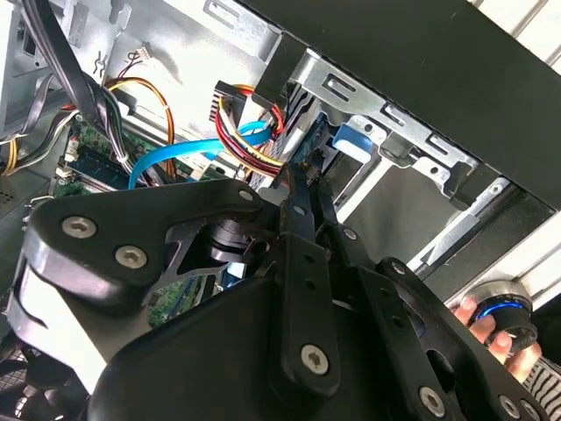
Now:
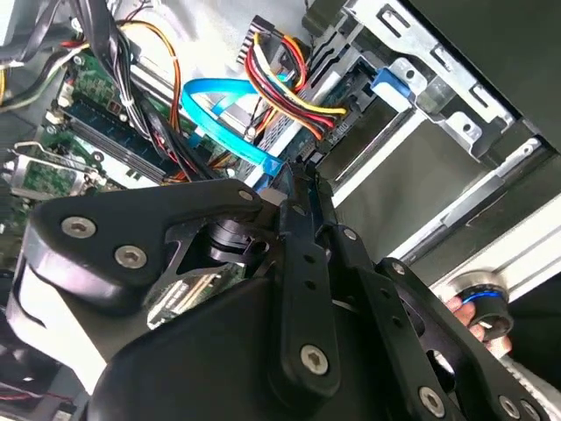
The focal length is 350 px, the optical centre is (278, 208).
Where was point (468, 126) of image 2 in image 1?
[435, 169]
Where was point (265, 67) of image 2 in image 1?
[231, 130]
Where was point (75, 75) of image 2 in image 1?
[78, 132]
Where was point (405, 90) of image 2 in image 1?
[368, 141]
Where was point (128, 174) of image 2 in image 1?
hidden
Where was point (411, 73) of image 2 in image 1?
[369, 126]
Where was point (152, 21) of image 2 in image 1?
[143, 75]
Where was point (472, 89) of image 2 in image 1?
[429, 140]
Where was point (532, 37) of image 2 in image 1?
[476, 90]
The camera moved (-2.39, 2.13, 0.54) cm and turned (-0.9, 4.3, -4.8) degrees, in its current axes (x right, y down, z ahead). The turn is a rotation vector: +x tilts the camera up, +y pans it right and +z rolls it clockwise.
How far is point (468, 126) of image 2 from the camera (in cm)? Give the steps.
Same point in image 1: (435, 169)
Lens distortion: small
Without the rotation = (435, 169) rotated by (0.9, -4.3, 4.8) degrees = (407, 177)
Disparity in x = 407 - 468 = -61 px
Pixels from centre = 407 - 278 = 129 px
Depth = (focal length * move right - pixels from centre * move ahead) / disparity = (350 * (-2.39) - 129 * 0.54) / (-61) = (-836.5 - 69.66) / (-61) = -906.16 / (-61) = 14.9 cm
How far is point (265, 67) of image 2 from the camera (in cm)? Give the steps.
Same point in image 1: (231, 130)
Lens distortion: small
Without the rotation = (231, 130) rotated by (0.9, -4.3, 4.8) degrees = (211, 118)
Disparity in x = 211 - 265 = -54 px
Pixels from centre = 211 - 278 = -67 px
Depth = (focal length * move right - pixels from centre * move ahead) / disparity = (350 * (-2.39) - (-67) * 0.54) / (-54) = (-836.5 - (-36.18)) / (-54) = -800.32 / (-54) = 14.8 cm
